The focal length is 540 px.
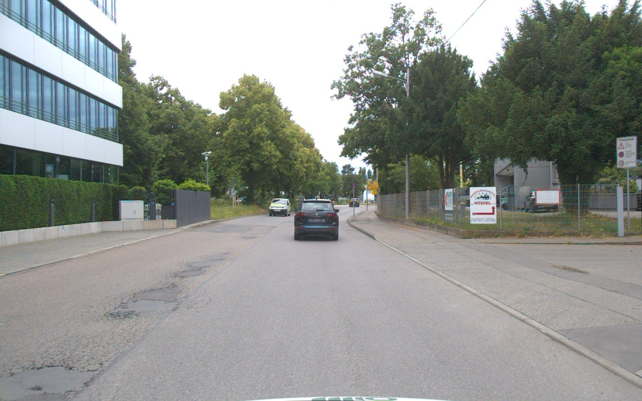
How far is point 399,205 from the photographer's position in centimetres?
3415

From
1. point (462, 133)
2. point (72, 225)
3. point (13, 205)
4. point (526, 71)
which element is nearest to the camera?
point (13, 205)

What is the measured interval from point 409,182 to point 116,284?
22.2 meters

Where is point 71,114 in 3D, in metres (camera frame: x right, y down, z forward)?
(-13.11, -4.07, 27.75)

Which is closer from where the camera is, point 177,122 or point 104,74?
point 104,74

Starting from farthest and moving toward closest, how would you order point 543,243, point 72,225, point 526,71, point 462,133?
point 462,133 > point 72,225 > point 526,71 > point 543,243

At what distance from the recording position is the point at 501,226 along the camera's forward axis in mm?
19309

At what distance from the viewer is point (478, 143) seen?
68.5 ft

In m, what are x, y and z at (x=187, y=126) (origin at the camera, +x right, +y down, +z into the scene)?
(-16.23, -7.93, 63.27)

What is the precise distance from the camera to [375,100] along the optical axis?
4040 cm

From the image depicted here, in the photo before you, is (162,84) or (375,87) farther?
(162,84)

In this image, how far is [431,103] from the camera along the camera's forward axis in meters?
29.3

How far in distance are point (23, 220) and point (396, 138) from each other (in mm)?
17530

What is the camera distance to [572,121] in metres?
18.9

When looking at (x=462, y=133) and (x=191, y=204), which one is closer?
(x=462, y=133)

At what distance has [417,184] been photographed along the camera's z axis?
33.0m

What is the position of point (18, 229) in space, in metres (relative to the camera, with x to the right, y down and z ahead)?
(-10.45, 1.03, 18.34)

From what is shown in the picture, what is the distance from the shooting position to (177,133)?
2385 inches

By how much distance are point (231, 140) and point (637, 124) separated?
151 feet

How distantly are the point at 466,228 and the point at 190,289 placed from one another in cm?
1273

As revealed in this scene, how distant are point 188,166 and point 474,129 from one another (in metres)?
46.6

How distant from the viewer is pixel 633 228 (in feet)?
59.8

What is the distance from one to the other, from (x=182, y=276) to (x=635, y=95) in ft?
54.4
